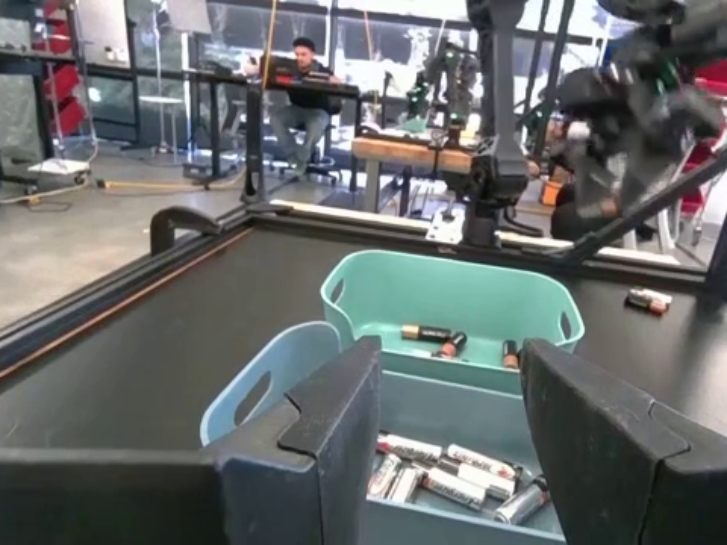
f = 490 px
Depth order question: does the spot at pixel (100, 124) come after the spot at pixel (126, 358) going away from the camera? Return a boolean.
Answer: true
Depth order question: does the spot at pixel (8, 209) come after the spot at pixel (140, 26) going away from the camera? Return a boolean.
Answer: false
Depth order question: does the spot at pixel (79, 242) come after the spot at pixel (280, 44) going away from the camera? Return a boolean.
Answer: false
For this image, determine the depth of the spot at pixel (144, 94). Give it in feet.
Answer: 13.5 ft
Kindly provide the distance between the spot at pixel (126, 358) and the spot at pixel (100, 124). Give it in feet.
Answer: 14.6 ft
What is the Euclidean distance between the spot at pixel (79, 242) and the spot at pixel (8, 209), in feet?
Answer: 2.8 ft
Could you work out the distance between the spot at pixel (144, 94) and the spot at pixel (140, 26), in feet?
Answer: 1.6 ft
